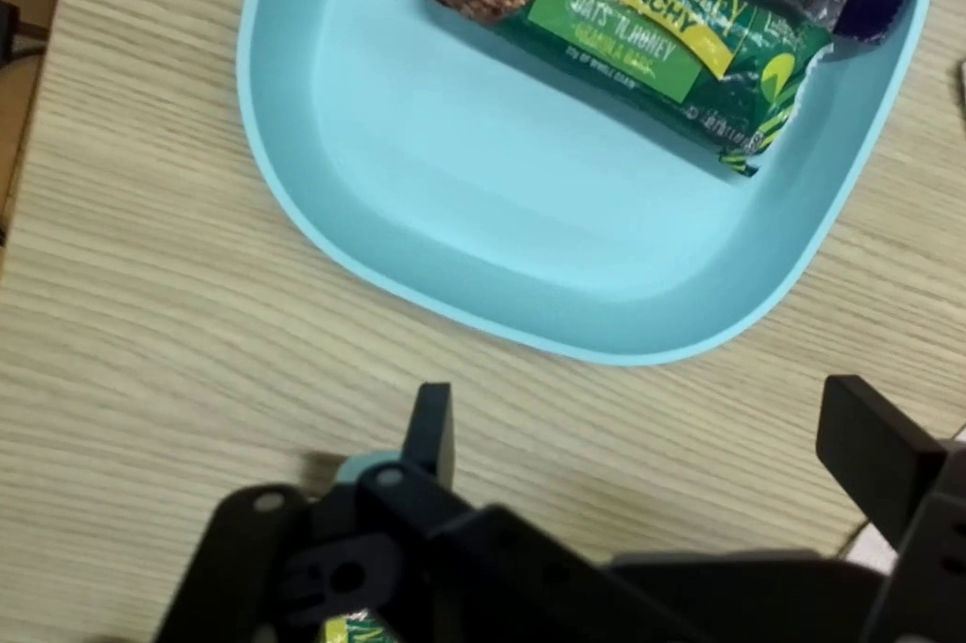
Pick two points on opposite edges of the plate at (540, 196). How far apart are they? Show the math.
Physical size ≈ 17.7 cm
Opposite edges: (267, 182), (854, 182)
Size in pixels = 854 − 267 = 587 px
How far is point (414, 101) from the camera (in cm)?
22.3
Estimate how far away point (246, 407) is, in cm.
24.3
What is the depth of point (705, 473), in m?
0.268
